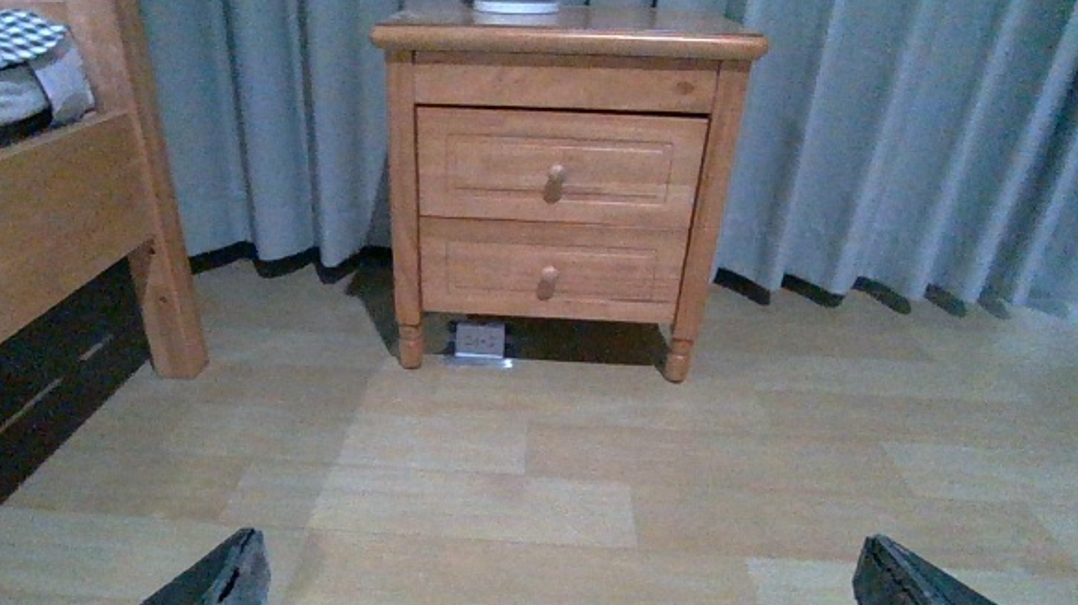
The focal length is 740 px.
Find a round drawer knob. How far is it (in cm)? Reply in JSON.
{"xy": [550, 275], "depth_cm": 104.9}
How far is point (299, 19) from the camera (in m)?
1.169
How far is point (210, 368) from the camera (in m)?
1.181
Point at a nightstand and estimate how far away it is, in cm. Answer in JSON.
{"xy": [561, 143], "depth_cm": 95.9}
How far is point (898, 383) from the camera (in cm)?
119.2
